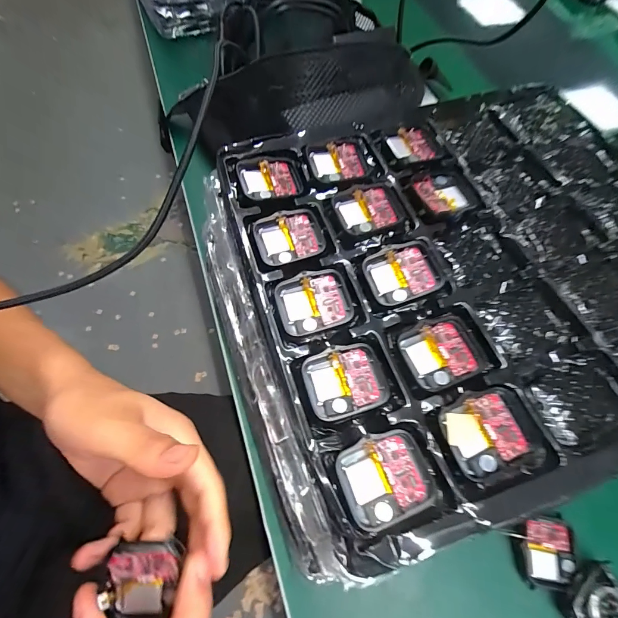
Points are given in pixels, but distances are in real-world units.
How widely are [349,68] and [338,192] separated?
19.2 cm

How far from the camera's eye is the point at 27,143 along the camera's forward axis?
1.427 m

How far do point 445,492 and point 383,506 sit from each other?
3.3 cm

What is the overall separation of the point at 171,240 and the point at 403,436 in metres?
1.165

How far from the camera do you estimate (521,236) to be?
0.756 ft

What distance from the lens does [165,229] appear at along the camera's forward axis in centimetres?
117.8

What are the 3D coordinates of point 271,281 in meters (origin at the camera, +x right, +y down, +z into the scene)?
(-0.023, -0.016, 0.208)

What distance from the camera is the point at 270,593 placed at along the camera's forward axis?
0.800 metres

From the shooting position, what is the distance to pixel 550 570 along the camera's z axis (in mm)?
232

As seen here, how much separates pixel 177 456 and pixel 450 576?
0.215 metres

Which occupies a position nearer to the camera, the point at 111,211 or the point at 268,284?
the point at 268,284

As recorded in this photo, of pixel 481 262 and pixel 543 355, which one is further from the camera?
pixel 481 262

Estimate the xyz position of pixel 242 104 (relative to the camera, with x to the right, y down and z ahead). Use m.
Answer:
(-0.067, -0.208, 0.348)

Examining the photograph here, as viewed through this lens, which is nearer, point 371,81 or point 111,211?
point 371,81

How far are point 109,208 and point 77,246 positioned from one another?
0.572 metres

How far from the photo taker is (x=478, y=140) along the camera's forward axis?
27.1cm

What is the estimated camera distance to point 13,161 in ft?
4.691

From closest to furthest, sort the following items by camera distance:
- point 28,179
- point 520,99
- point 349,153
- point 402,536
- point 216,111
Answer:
point 402,536
point 349,153
point 520,99
point 216,111
point 28,179

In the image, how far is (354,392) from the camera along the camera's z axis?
18.7 cm

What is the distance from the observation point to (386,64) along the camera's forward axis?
0.349 meters

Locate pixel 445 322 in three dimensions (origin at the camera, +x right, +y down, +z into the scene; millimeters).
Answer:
(80, 8, 200)

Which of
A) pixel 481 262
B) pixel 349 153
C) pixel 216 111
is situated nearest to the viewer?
pixel 481 262

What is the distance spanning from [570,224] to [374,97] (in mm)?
253
